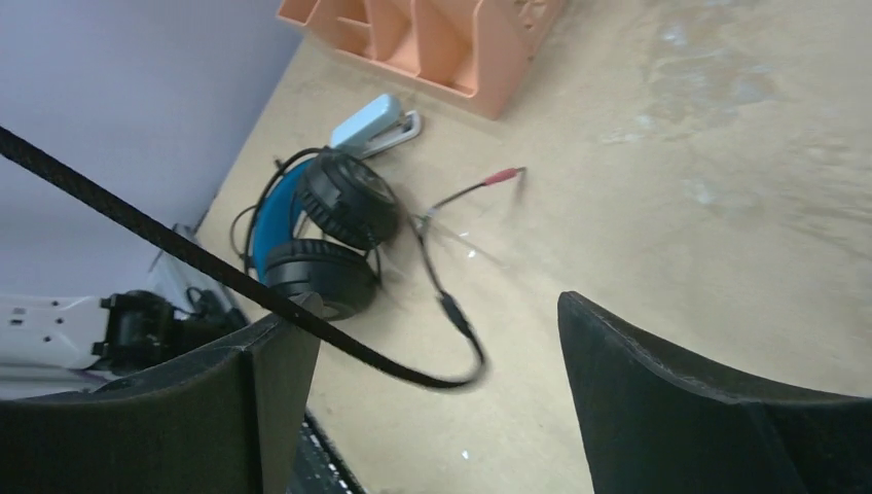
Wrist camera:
The blue-banded headset seen at (x=331, y=189) or the peach desk organizer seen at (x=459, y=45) — which is the hand nearer to?
Options: the blue-banded headset | the peach desk organizer
the blue-banded headset
